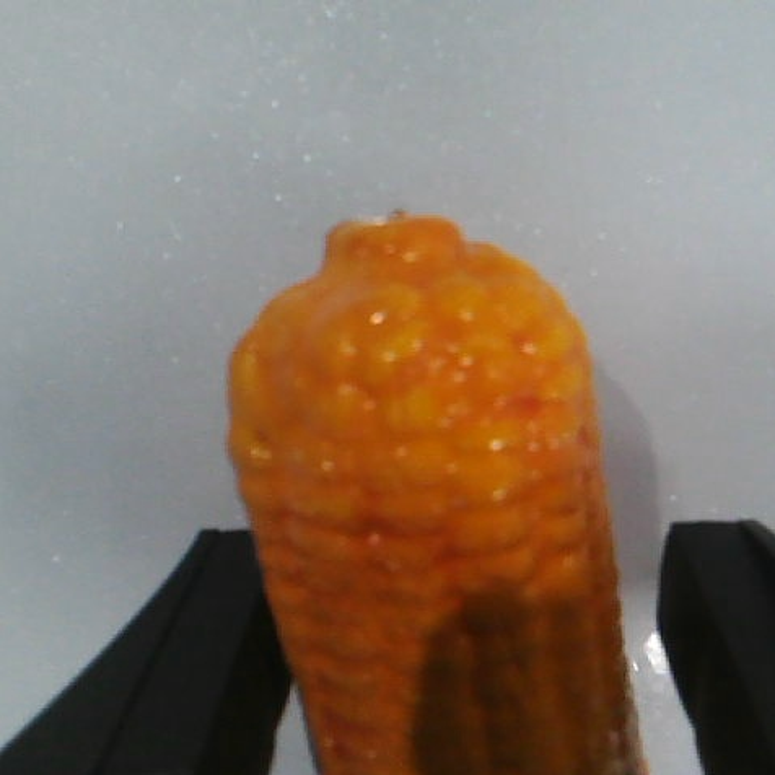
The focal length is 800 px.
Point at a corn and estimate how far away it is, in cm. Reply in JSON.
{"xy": [414, 432], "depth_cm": 8.3}
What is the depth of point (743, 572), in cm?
9.9
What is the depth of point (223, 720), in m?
0.081
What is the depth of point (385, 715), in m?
0.090
